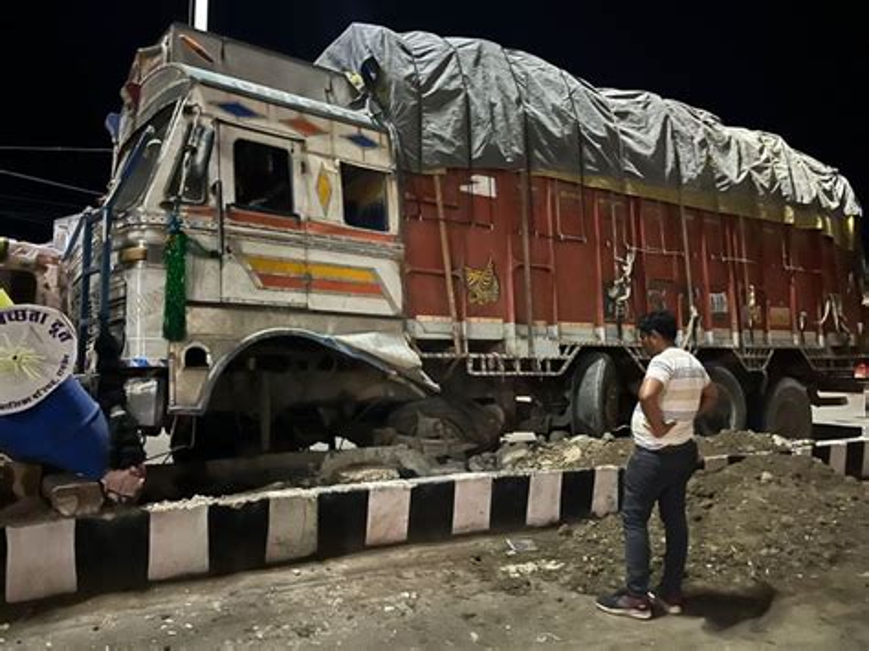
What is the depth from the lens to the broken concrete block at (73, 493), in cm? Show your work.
Edge pixels: (44, 495), (104, 495)
True size across the line of sight ≈ 31.0 cm
Size in the image = 104 - 44 = 60 px
Focal length ≈ 760 px
Depth = focal length · true size / size in the image = 760 · 31.0 / 60 = 392.7 cm
